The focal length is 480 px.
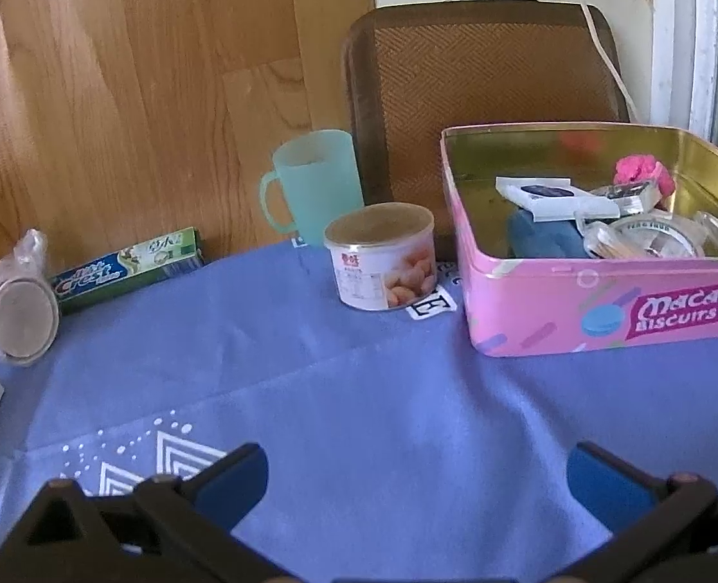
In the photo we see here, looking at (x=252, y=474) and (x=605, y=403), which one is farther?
(x=605, y=403)

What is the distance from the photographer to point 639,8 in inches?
19.30

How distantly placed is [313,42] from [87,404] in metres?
0.401

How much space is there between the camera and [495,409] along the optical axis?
0.238 m

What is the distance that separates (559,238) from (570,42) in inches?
12.35

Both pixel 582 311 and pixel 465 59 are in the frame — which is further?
pixel 465 59

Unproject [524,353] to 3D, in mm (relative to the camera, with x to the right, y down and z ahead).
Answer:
(97, 36, 266)

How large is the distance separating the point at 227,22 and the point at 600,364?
457 millimetres

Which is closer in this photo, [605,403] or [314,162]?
[605,403]

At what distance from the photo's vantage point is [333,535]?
0.196m

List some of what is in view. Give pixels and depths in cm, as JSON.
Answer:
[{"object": "toothpaste box", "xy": [130, 270], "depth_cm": 44.9}, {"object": "white packet", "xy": [554, 195], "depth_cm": 34.7}, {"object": "blue tablecloth", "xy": [387, 409], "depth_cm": 25.6}, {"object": "bagged jar", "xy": [17, 309], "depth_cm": 36.3}, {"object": "open pink biscuit tin", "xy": [644, 309], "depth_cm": 23.8}, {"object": "teal mug", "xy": [313, 184], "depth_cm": 43.0}]

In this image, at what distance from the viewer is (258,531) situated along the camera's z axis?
0.667 feet

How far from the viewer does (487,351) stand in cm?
27.3

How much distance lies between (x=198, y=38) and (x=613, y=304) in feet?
1.473

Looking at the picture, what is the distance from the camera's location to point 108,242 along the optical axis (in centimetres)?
49.8

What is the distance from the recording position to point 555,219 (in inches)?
13.04

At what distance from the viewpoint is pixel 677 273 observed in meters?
0.221

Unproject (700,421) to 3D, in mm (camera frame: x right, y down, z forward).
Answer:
(183, 69, 200)
